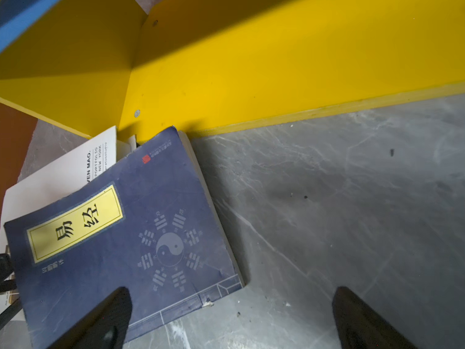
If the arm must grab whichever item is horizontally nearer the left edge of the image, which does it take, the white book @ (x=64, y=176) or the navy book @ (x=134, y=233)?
the white book

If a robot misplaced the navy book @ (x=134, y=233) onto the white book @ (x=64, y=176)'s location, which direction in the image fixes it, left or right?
right

